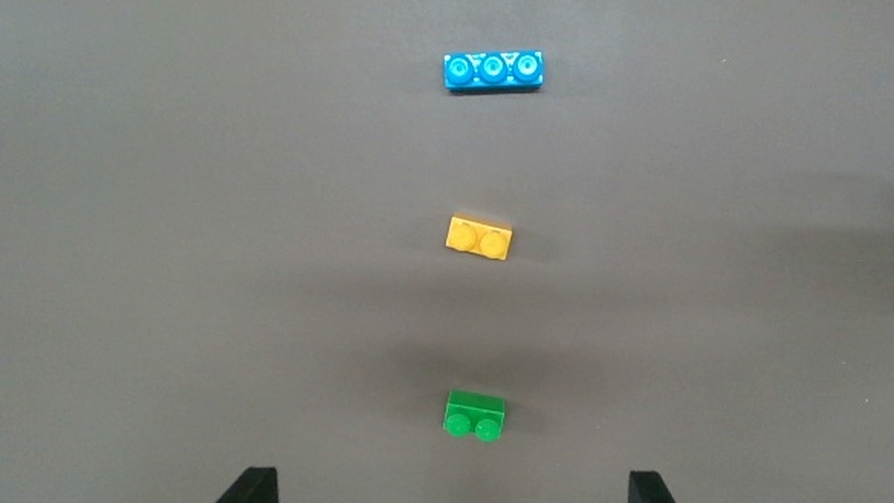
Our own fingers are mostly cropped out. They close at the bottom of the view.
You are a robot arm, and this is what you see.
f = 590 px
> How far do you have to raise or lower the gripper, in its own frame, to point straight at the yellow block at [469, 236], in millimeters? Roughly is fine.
up 47 millimeters
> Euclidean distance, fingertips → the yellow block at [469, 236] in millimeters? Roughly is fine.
441 millimeters
